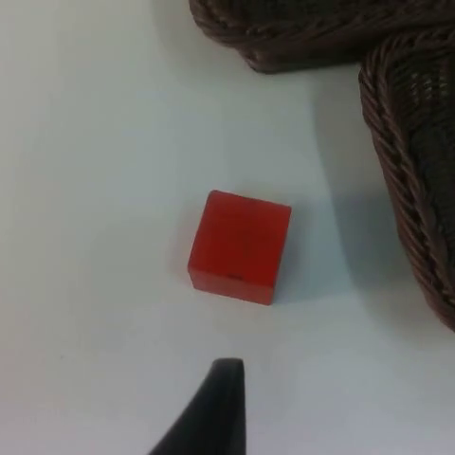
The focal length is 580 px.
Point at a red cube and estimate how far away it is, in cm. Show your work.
Position in the image: (240, 241)
Opposite edges: (227, 295), (248, 198)
Span in pixels = sqrt((248 - 227)**2 + (295 - 198)**2) = 99 px
True span ~ 5.9 cm
Distance = focal length * true span / span in pixels = 580 * 5.9 / 99 = 34.6 cm
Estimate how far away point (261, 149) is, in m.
0.388
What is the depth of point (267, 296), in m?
0.329
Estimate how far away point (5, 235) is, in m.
0.366
